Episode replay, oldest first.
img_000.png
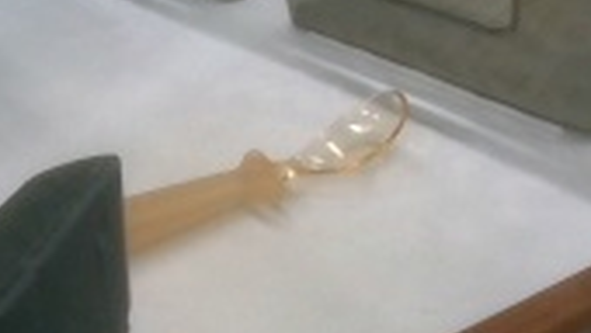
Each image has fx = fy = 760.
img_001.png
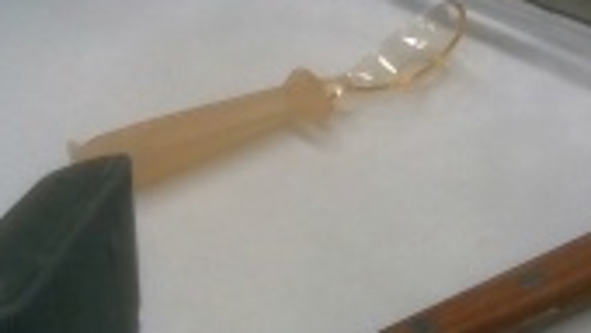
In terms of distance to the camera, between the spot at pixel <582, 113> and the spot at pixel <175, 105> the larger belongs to the spot at pixel <175, 105>.
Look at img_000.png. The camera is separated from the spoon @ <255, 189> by 0.253 m.
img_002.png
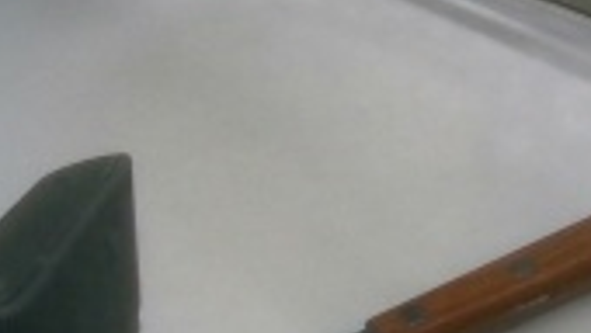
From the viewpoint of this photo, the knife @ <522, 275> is 0.167 m away.
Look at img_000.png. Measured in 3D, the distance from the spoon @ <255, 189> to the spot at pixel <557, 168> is 0.099 m.
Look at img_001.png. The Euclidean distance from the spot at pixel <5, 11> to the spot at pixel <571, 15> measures 0.228 m.
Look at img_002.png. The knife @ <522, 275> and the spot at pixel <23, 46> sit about 0.211 m from each other.
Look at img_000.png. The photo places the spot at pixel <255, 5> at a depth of 0.354 m.
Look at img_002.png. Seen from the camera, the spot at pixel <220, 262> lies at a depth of 0.204 m.
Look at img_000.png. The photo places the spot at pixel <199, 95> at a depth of 0.307 m.
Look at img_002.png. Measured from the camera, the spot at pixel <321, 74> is 0.248 m away.
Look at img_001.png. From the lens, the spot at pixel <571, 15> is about 0.243 m away.
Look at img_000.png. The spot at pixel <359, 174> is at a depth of 0.258 m.
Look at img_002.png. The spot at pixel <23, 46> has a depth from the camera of 0.291 m.
